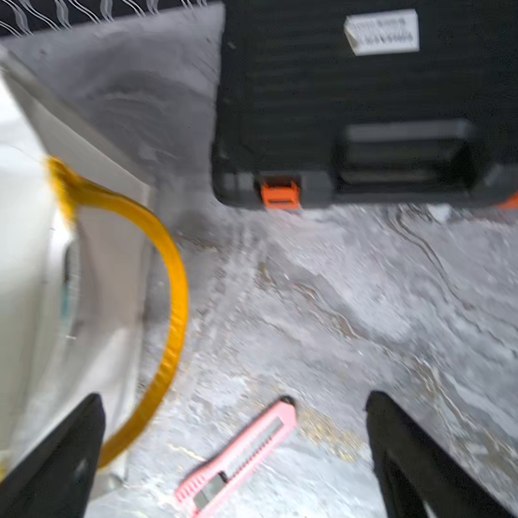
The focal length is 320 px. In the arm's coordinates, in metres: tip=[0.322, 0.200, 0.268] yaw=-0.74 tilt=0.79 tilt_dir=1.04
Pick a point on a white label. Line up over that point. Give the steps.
White label: pixel (379, 33)
Going straight down, the gripper lands at: (292, 361)
Error right in the image ≈ 0.105 m
Error up in the image ≈ 0.300 m
Image right, in the arm's axes = (cos(yaw), sin(yaw)) = (cos(-0.74), sin(-0.74)) = (0.738, -0.674)
Image up, in the arm's axes = (-sin(yaw), cos(yaw)) = (0.674, 0.738)
Move = error right × image right + error up × image up = 0.105 × (0.738, -0.674) + 0.300 × (0.674, 0.738) = (0.280, 0.151) m
New position = tip + move = (0.322, 0.200) + (0.280, 0.151) = (0.602, 0.351) m
Distance to move = √(0.280² + 0.151²) = 0.318 m
Lined up already (within 0.02 m)? 0.318 ≥ 0.02, so no
